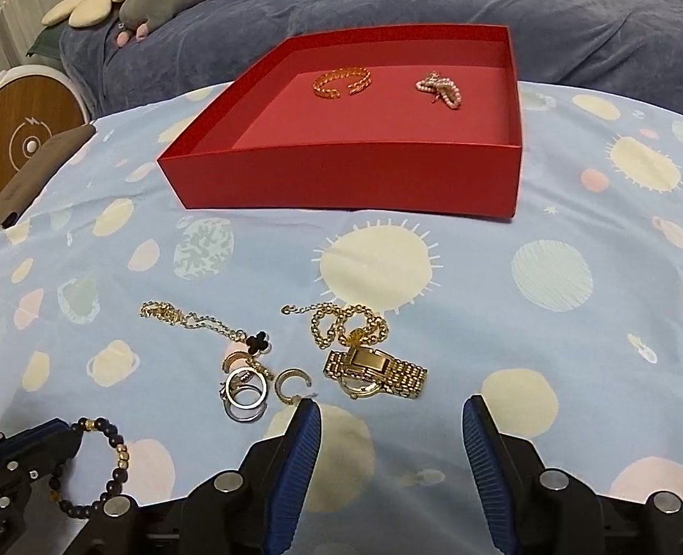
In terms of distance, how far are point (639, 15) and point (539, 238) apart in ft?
2.551

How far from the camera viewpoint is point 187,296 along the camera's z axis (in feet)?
0.762

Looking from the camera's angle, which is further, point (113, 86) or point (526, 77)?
point (113, 86)

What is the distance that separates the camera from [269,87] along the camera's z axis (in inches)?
14.70

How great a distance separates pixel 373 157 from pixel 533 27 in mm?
654

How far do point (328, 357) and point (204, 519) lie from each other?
4.92 inches

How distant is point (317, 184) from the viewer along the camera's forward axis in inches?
9.26

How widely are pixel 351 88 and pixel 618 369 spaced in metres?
0.327

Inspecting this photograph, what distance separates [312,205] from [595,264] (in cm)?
17.5

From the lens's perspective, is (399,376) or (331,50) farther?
(331,50)

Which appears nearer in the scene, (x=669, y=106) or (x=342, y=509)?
(x=342, y=509)

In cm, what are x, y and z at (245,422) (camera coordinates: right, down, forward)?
(-4.7, 6.7, 17.3)

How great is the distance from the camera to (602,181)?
22.1 centimetres

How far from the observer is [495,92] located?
1.016ft

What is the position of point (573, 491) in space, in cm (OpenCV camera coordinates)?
(4.7, 4.4, 6.2)

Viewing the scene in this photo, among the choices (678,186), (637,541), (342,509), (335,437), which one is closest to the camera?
(637,541)

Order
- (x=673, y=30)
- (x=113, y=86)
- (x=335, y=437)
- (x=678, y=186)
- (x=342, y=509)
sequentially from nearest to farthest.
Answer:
(x=342, y=509), (x=335, y=437), (x=678, y=186), (x=673, y=30), (x=113, y=86)

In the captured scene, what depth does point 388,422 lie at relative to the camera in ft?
0.525

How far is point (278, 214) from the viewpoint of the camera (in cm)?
25.7

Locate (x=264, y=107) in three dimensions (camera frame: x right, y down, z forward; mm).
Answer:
(-82, -172, 371)

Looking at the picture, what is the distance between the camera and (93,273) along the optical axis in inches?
10.74

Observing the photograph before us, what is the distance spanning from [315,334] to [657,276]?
193 millimetres

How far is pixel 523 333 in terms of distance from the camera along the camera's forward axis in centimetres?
17.1
